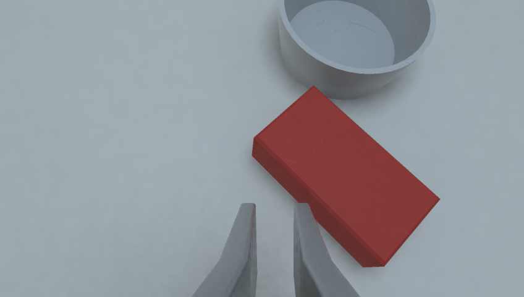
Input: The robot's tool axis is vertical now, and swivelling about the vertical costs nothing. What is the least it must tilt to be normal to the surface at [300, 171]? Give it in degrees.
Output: 0°.
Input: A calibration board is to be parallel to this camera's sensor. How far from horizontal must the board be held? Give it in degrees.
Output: 20°.
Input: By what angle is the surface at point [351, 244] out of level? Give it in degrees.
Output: 90°.
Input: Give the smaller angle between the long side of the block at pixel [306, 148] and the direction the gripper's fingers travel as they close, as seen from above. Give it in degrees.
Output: 46°.
